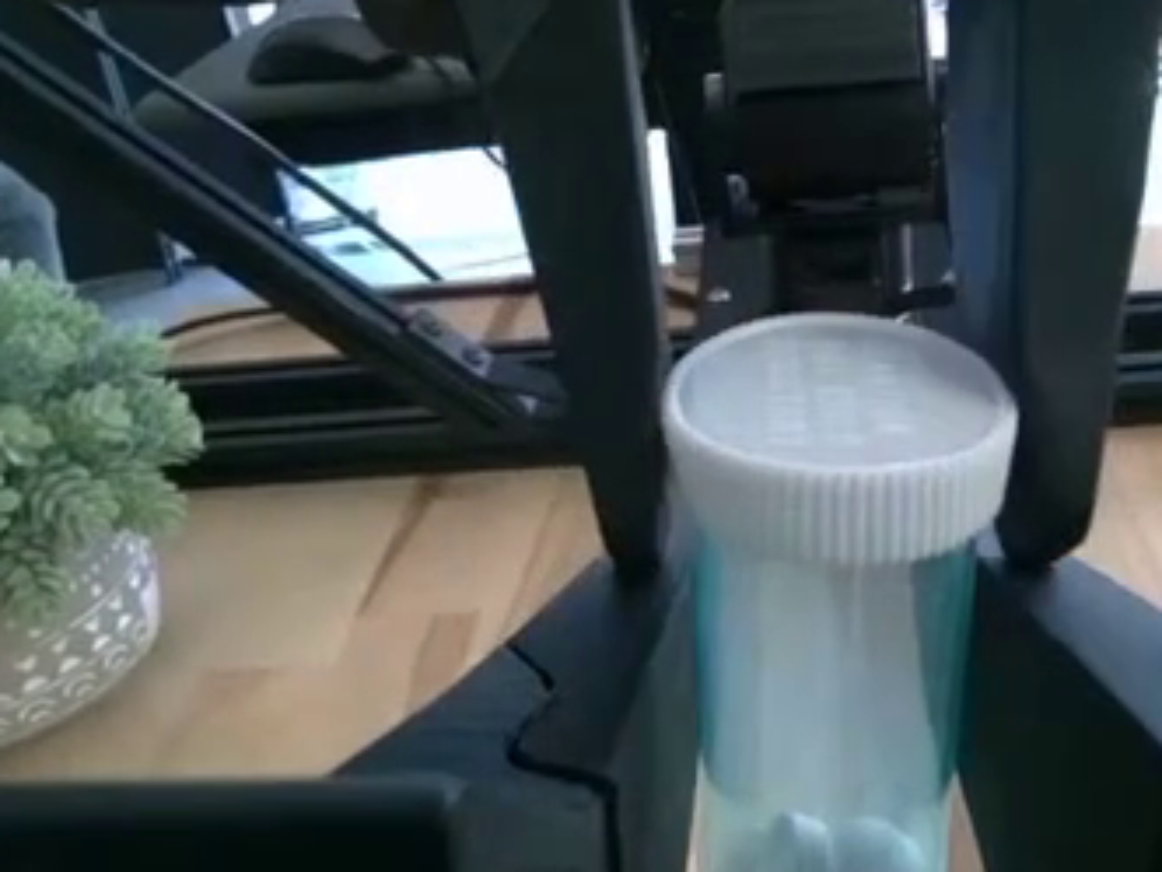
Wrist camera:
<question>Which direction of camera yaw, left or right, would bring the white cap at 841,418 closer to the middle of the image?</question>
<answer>right</answer>
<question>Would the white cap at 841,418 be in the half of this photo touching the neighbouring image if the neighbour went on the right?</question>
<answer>yes</answer>
